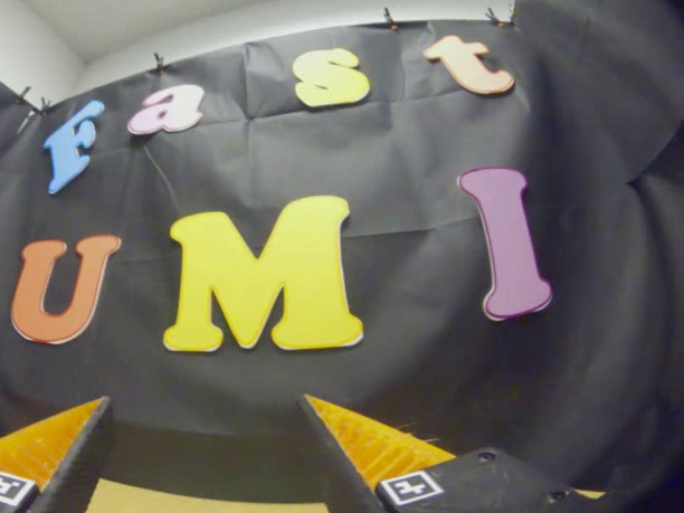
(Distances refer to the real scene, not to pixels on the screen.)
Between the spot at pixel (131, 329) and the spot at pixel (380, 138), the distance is 73 cm.
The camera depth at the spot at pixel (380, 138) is 80 cm.
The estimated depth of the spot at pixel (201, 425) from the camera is 53 cm.
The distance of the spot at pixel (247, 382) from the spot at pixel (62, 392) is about 42 cm.
